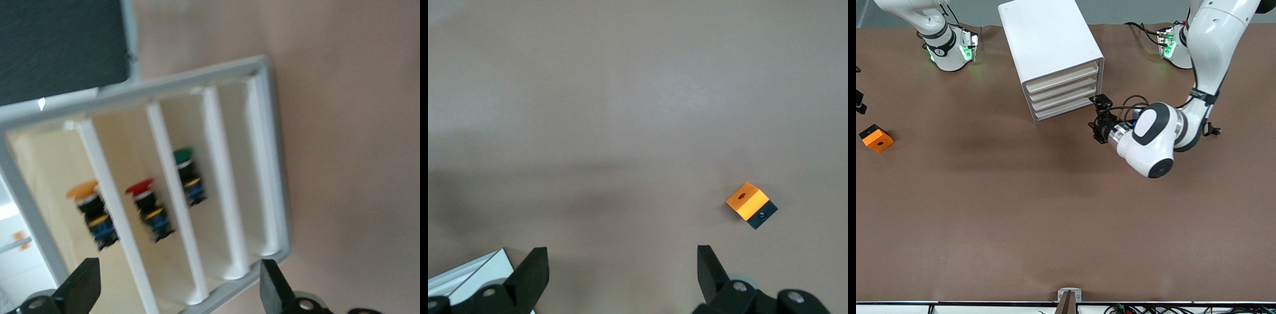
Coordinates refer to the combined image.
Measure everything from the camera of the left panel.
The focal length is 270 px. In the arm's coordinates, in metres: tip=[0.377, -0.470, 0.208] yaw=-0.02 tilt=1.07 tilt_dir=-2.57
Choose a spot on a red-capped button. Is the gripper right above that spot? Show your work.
Red-capped button: pixel (143, 190)
Spot straight below the gripper: (370, 163)
Gap right in the picture ≈ -0.183 m
Gap up in the picture ≈ -0.077 m
Picture right, in the arm's axes = (cos(yaw), sin(yaw)) = (cos(-0.02), sin(-0.02)) = (1.000, -0.020)
Picture up, in the arm's axes = (-sin(yaw), cos(yaw)) = (0.020, 1.000)
Move = gap right × picture right + gap up × picture up = -0.183 × (1.000, -0.020) + (-0.077) × (0.020, 1.000) = (-0.185, -0.073) m
Target = tip + move = (0.377, -0.470) + (-0.185, -0.073) = (0.192, -0.543) m
Distance to move = √((-0.185)² + (-0.073)²) = 0.199 m
Lined up (within 0.02 m)? 0.199 ≥ 0.02, so no
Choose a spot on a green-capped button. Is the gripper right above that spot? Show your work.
Green-capped button: pixel (184, 153)
Spot straight below the gripper: (370, 163)
Gap right in the picture ≈ -0.194 m
Gap up in the picture ≈ -0.052 m, after correcting for the viewing angle (in raw pixels, the point is above the landing spot)
Picture right, in the arm's axes = (cos(yaw), sin(yaw)) = (cos(-0.02), sin(-0.02)) = (1.000, -0.020)
Picture up, in the arm's axes = (-sin(yaw), cos(yaw)) = (0.020, 1.000)
Move = gap right × picture right + gap up × picture up = -0.194 × (1.000, -0.020) + (-0.052) × (0.020, 1.000) = (-0.195, -0.048) m
Target = tip + move = (0.377, -0.470) + (-0.195, -0.048) = (0.182, -0.518) m
Distance to move = √((-0.195)² + (-0.048)²) = 0.201 m
Lined up (within 0.02 m)? 0.201 ≥ 0.02, so no
